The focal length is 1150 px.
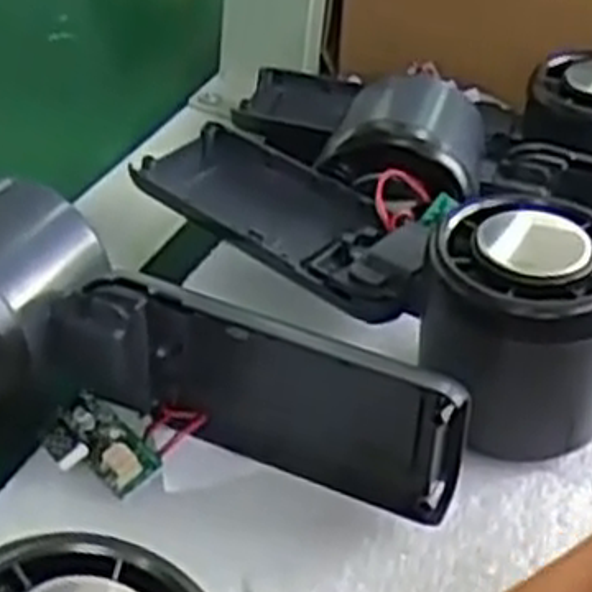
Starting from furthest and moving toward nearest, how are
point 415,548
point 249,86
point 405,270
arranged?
point 249,86
point 405,270
point 415,548

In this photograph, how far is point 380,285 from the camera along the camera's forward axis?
1.084 feet

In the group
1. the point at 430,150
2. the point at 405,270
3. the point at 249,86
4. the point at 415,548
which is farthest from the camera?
the point at 249,86

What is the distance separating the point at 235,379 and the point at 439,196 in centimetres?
10.2

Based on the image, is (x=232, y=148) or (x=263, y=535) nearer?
(x=263, y=535)

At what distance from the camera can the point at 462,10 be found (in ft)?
1.505

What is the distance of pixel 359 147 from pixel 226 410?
110 mm

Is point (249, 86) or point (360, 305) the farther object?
point (249, 86)

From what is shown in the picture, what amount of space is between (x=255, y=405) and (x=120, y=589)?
0.100m

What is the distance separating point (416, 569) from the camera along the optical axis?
0.951ft

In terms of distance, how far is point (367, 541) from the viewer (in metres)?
0.295

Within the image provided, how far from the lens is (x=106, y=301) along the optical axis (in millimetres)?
301

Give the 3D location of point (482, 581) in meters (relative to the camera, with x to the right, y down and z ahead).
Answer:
(0.046, 0.070, 0.289)

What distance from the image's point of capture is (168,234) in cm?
39.3

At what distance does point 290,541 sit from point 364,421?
1.39 inches

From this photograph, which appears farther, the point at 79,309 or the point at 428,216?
the point at 428,216

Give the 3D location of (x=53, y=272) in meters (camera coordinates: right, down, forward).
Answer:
(-0.068, -0.007, 0.321)

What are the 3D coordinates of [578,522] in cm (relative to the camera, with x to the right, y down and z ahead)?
(7.4, 5.9, 30.9)

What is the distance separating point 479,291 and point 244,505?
0.268ft

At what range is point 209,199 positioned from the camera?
1.227 ft

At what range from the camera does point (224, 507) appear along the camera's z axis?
30.0cm

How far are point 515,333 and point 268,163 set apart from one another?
128 millimetres

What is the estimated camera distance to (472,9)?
45.7 cm
